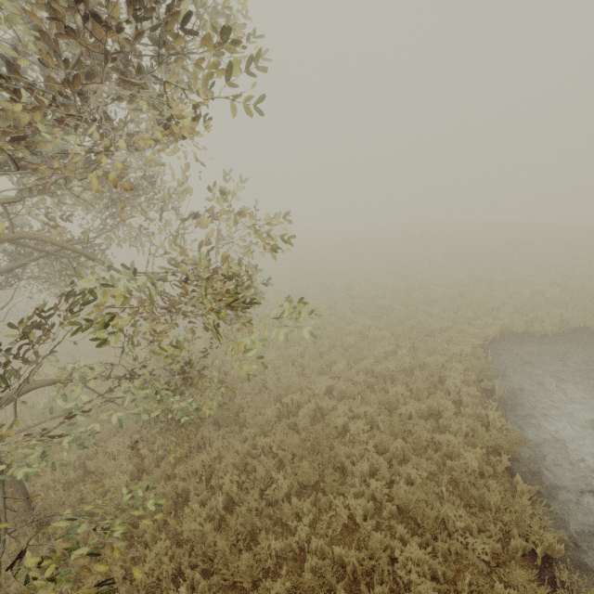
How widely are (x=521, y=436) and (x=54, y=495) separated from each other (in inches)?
400

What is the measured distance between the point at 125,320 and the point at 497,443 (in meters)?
7.67

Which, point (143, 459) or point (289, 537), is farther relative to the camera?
point (143, 459)

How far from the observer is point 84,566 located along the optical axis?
3.16 meters

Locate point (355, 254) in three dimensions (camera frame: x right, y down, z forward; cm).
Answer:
(540, -387, 2723)

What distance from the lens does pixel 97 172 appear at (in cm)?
229

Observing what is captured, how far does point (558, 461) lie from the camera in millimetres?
6410

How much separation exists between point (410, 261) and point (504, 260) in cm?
613

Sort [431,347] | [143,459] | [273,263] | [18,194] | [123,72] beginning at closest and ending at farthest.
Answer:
[123,72], [18,194], [143,459], [431,347], [273,263]

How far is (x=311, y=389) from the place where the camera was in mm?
9531

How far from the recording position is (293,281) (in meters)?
20.7

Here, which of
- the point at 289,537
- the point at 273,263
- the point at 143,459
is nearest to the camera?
the point at 289,537

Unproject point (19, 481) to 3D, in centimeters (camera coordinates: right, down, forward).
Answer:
(-562, 374, 602)

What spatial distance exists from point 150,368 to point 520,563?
6.57 metres

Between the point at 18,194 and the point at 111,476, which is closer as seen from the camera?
the point at 18,194

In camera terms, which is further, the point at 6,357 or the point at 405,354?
the point at 405,354

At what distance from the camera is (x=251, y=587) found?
481 centimetres

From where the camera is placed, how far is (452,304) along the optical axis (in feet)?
46.0
